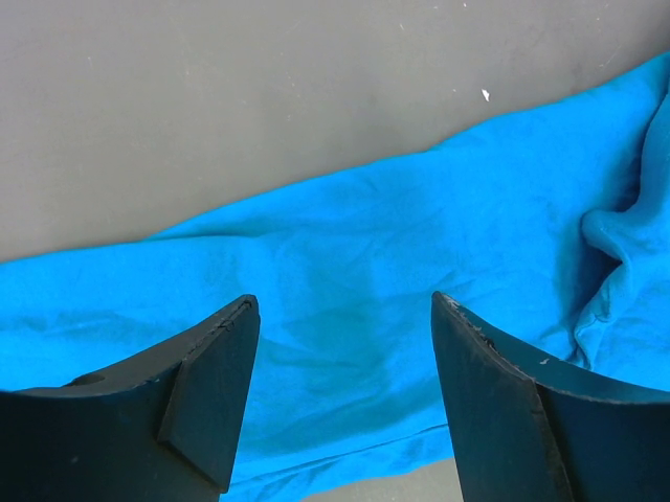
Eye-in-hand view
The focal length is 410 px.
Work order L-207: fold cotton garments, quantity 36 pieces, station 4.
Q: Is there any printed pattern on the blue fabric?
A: No, the visible blue fabric is plain, with no printed pattern.
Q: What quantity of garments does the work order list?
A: 36 pieces
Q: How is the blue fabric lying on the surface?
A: Spread out, with some folds and wrinkles
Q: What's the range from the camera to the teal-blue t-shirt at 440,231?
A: Looks like 20.1 cm.
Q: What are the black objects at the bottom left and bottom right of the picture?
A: The gripper's fingers
